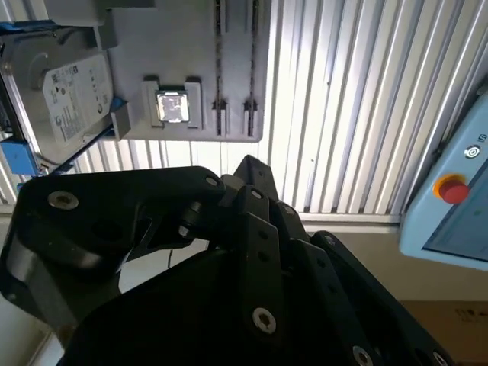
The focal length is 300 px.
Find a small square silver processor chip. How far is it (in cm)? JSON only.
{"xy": [171, 102], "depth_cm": 33.6}
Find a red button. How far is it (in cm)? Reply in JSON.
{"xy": [453, 191], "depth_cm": 35.8}
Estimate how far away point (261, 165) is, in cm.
15.6
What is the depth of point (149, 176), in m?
0.096
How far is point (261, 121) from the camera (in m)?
0.356
